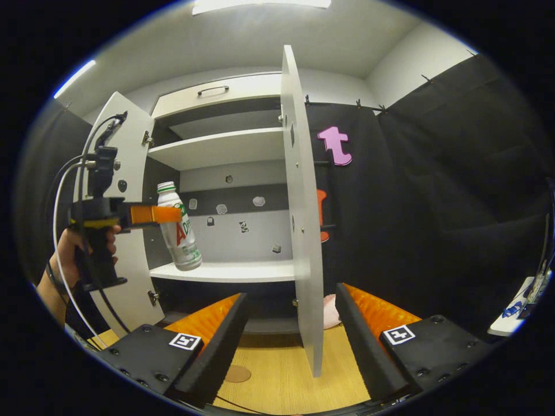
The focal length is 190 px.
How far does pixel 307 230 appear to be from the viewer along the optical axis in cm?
23.2

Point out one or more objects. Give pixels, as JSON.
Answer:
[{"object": "bottle", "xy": [180, 231]}, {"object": "wooden tabletop", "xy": [285, 370]}]

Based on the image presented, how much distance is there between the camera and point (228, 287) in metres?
0.772

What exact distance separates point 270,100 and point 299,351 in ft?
3.346

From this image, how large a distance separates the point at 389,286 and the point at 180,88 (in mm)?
1579

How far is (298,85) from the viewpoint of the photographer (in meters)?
0.245

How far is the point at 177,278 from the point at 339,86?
2384 mm

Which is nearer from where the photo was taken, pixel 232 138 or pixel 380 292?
pixel 232 138

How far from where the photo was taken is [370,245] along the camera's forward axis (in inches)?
36.35

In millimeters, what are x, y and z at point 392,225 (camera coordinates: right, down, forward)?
(663, 112, 916)

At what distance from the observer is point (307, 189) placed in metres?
0.230

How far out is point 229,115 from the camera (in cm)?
60.6

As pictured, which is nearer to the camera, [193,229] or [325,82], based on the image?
[193,229]

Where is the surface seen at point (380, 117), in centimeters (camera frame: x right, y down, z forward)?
(72.1, -74.3, 102.0)

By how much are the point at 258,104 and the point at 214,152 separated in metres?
0.250

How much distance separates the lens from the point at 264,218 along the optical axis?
78.1 centimetres

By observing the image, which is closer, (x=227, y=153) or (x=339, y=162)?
(x=227, y=153)

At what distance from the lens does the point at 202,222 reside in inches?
30.64
